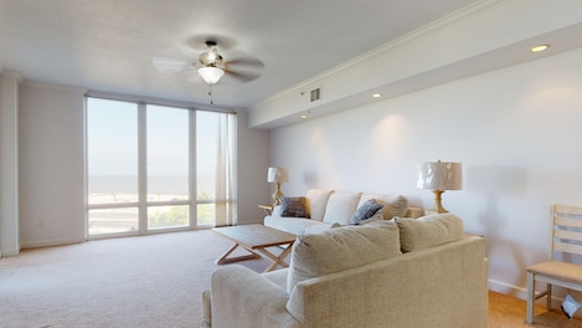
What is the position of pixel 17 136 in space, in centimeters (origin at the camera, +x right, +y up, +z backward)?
(-420, 42, -454)

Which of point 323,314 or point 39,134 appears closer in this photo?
point 323,314

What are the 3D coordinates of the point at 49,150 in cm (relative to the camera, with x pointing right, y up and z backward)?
(-394, 20, -482)

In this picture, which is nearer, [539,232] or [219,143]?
[539,232]

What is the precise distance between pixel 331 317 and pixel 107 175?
5451 millimetres

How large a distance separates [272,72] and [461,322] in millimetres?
3590

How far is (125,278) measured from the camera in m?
3.35

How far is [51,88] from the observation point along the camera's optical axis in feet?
15.9

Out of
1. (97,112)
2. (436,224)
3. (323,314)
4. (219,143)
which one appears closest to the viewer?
(323,314)

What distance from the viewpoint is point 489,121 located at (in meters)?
3.36

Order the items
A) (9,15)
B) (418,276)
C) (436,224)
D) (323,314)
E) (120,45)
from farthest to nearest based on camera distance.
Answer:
(120,45) → (9,15) → (436,224) → (418,276) → (323,314)

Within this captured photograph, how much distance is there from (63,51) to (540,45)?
477 centimetres

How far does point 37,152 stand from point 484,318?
6088 mm

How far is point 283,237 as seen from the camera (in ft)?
11.7

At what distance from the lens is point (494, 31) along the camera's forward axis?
108 inches

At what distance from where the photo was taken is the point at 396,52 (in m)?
3.51

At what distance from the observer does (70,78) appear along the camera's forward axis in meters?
4.55

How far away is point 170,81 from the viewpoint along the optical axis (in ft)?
15.5

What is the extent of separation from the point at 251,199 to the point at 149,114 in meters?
2.73

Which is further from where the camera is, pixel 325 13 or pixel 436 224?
pixel 325 13

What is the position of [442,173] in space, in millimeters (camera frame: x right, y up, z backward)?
(1506, -104, -3203)

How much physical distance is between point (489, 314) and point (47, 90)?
6517 millimetres

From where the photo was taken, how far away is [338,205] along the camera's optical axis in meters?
4.66
